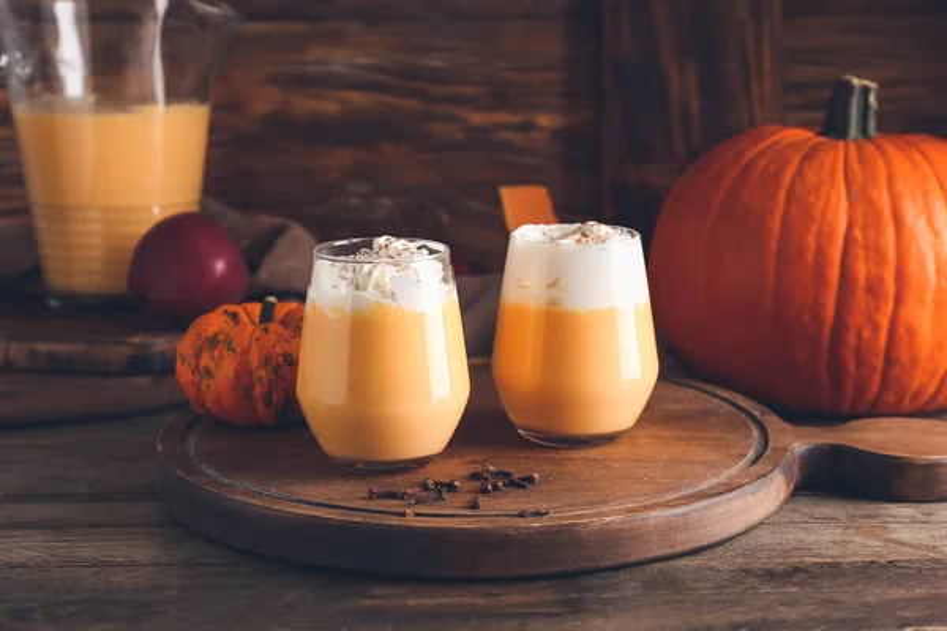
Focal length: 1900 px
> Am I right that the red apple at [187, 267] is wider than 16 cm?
no
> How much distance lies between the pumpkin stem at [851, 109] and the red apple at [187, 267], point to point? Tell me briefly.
distance from the pumpkin stem at [851, 109] to the red apple at [187, 267] is roughly 39.3 cm
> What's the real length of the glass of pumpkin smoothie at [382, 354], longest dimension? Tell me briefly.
The actual length of the glass of pumpkin smoothie at [382, 354] is close to 11.0 cm.
